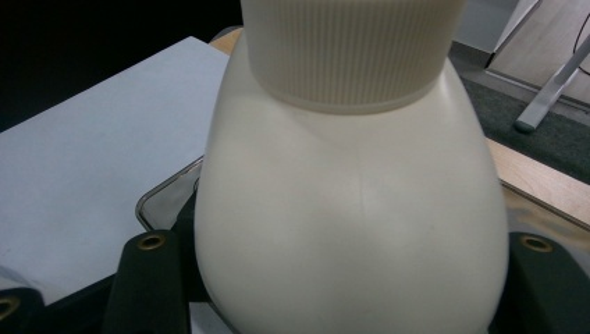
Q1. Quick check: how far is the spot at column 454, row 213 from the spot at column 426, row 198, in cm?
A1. 0.7 centimetres

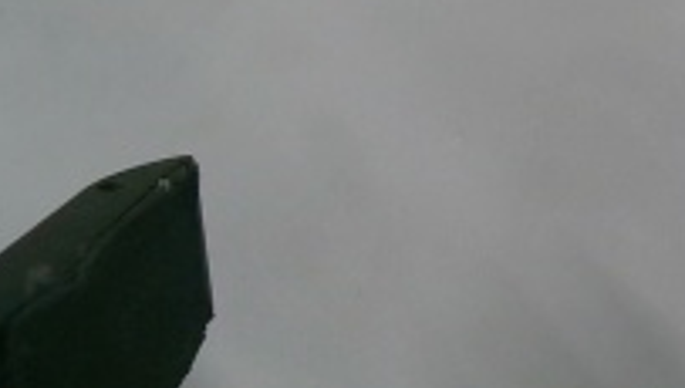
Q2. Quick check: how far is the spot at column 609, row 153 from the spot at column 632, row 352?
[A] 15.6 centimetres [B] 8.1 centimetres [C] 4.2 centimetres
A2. C

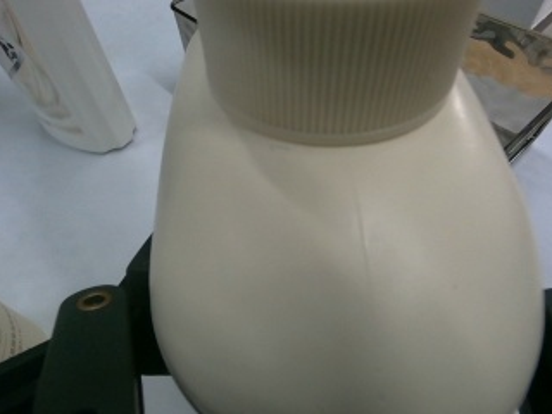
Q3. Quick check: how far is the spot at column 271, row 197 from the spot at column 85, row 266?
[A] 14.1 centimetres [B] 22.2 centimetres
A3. B

